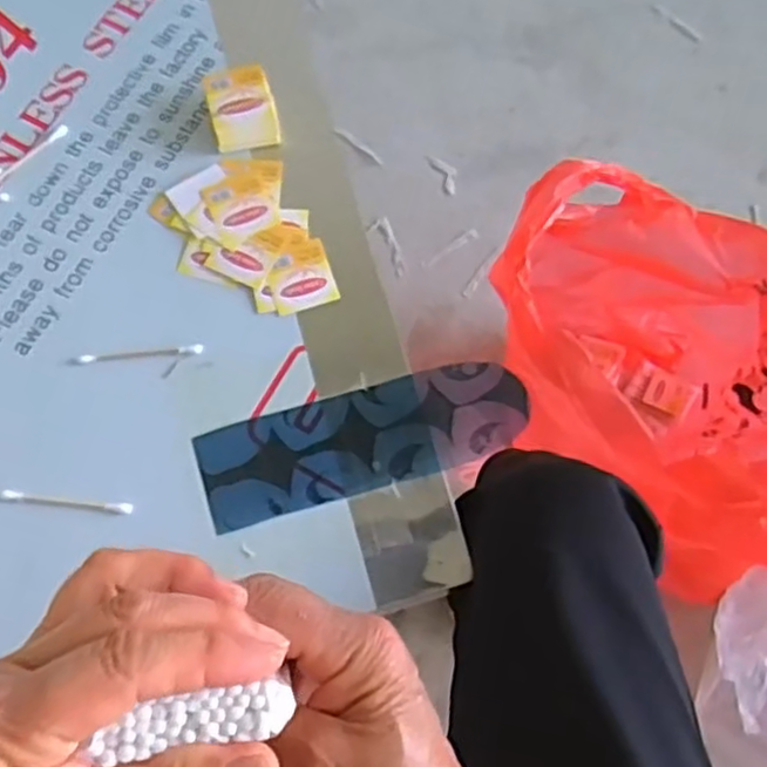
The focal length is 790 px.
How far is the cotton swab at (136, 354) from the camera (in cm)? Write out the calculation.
Edges: (69, 363), (204, 349)
True size ≈ 8.1 cm
Size in pixels = √((204 - 69)² + (363 - 349)²) = 136 px
Depth = focal length × true size / size in pixels = 790 × 8.1 / 136 = 47.1 cm
